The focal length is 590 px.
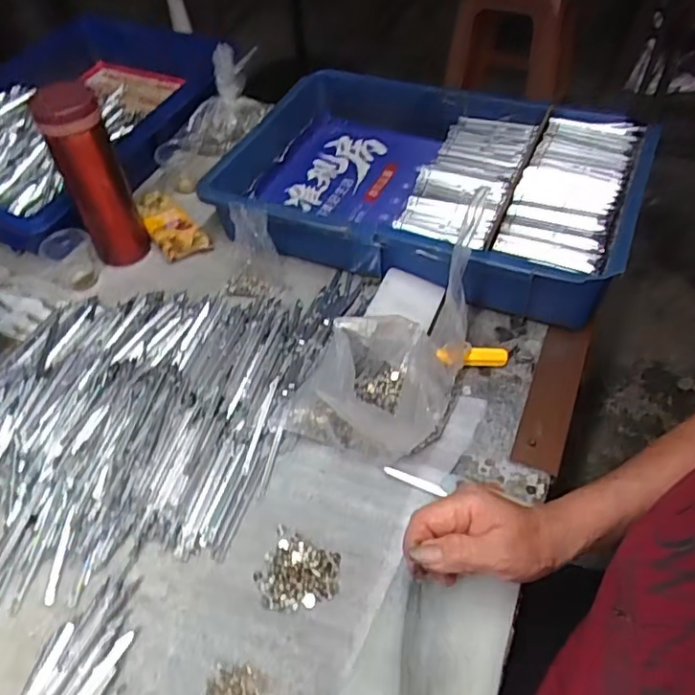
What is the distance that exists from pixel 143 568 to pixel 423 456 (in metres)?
0.229

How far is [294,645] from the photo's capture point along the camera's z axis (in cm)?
39.5

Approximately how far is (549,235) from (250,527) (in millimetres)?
363

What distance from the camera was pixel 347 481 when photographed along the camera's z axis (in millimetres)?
466

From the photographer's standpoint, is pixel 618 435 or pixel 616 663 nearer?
pixel 616 663

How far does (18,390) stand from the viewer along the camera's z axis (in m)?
0.527

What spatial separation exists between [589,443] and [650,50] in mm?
1000

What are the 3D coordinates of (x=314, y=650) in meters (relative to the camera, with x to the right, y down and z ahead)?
(-0.022, 0.202, 0.391)

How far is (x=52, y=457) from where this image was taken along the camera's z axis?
46.9 centimetres

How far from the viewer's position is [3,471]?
1.556 feet

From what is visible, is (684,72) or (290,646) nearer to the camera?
(290,646)

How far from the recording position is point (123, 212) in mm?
615

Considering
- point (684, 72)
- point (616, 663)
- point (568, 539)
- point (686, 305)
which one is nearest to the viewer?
point (616, 663)

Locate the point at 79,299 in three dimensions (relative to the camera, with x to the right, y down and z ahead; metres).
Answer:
(-0.285, -0.051, 0.626)

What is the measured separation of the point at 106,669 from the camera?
0.387 m

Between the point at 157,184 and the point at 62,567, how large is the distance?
0.455 meters

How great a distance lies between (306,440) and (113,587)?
0.178 m

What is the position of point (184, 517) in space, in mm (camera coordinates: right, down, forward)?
(-124, 129, 448)

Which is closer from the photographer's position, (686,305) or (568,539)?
(568,539)

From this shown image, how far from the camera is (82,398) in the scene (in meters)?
0.491

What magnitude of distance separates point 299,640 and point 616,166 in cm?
50.9

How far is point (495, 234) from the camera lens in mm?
542

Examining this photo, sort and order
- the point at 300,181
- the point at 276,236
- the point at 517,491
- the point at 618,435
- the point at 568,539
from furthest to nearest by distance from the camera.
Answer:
the point at 618,435, the point at 300,181, the point at 276,236, the point at 517,491, the point at 568,539
